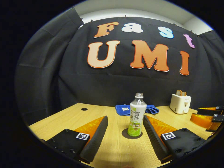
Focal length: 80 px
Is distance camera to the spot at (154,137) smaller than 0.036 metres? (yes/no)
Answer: No.
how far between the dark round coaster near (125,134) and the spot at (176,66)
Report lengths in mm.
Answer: 746
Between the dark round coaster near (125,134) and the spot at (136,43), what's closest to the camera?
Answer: dark round coaster near (125,134)
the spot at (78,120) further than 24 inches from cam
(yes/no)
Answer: No.
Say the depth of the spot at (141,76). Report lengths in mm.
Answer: 546
